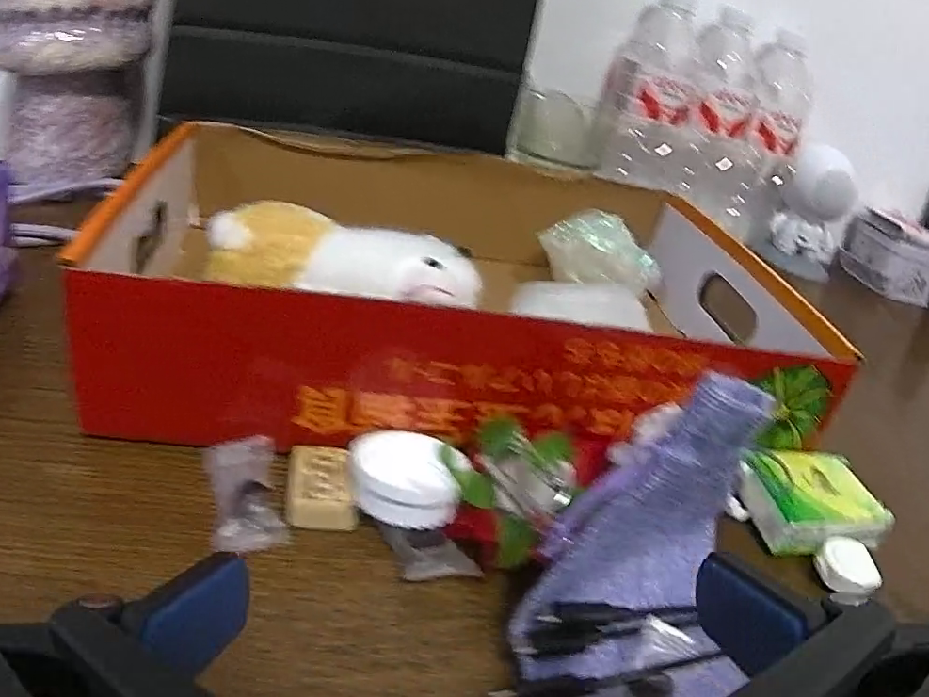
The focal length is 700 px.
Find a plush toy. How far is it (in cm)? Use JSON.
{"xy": [268, 244], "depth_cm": 27.9}
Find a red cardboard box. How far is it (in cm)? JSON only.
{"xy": [174, 354], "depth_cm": 22.8}
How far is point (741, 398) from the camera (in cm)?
18.5
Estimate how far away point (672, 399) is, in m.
0.275
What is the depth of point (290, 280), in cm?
28.0
